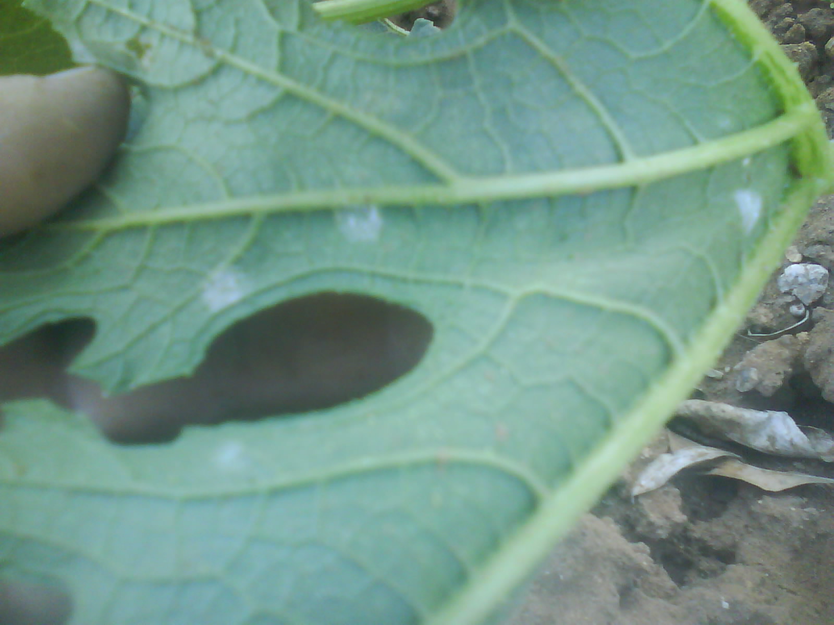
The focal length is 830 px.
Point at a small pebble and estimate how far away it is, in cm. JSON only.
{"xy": [804, 282], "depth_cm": 24.5}
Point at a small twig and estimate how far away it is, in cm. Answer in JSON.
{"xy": [784, 328], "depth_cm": 24.4}
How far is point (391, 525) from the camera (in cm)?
13.4
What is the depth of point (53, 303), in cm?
15.9
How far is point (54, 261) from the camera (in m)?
0.162
